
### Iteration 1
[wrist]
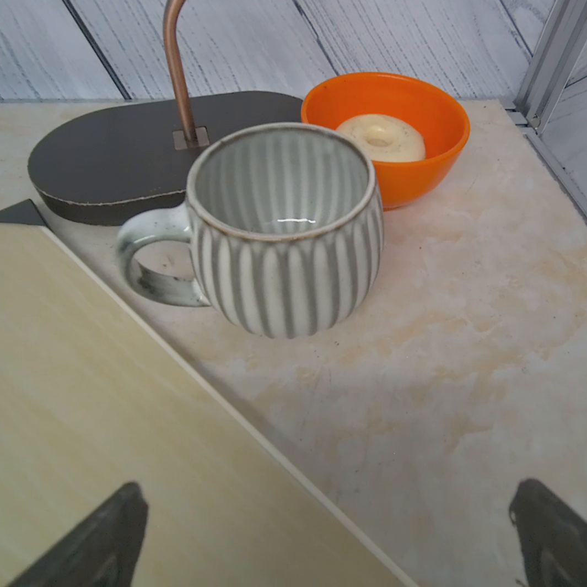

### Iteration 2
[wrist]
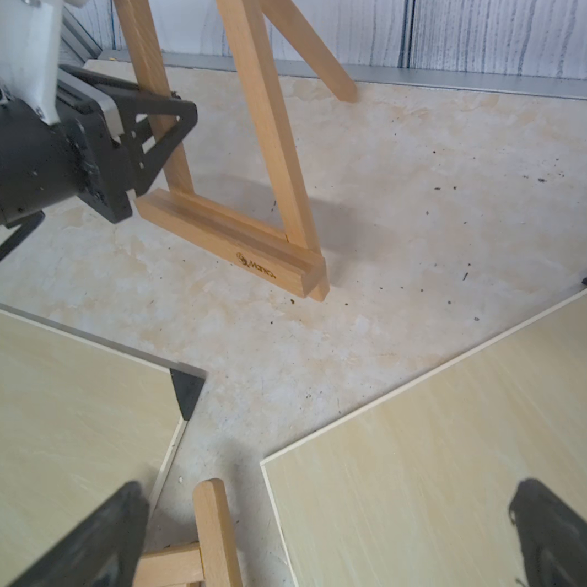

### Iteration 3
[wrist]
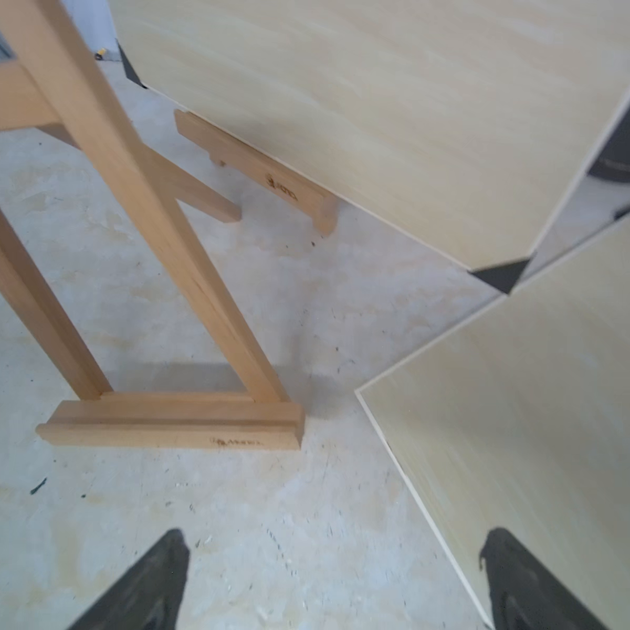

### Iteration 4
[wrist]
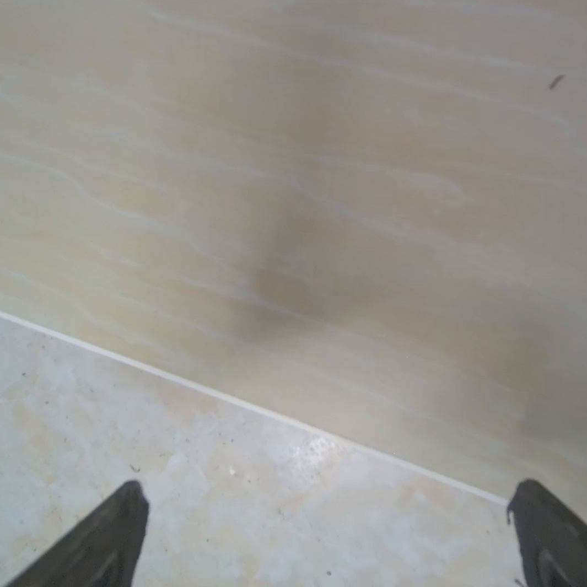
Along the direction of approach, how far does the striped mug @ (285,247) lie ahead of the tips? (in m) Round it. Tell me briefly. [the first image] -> The striped mug @ (285,247): 0.07 metres.
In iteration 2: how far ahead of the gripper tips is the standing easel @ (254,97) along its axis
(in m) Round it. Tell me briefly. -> Estimated 0.17 metres.
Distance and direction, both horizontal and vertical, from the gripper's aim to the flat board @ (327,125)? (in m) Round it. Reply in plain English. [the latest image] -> 0.00 metres to the left and 0.08 metres up in the gripper's own frame.
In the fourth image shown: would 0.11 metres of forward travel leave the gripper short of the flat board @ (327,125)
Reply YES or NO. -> NO
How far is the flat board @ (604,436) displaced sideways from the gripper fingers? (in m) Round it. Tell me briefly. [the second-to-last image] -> Looks like 0.19 metres to the right.
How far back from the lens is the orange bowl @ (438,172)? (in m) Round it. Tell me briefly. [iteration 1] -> Looks like 0.24 metres.
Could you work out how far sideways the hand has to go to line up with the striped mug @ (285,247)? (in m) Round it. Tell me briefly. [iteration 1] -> Estimate: 0.02 metres to the left.
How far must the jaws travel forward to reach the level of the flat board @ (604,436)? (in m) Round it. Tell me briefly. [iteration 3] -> Roughly 0.13 metres ahead of the tips.
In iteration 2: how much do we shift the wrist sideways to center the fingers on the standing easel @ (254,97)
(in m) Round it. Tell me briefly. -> 0.05 metres to the left or so.
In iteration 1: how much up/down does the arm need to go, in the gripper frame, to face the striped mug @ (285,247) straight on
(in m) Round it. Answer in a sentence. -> Offset is 0.03 metres up.
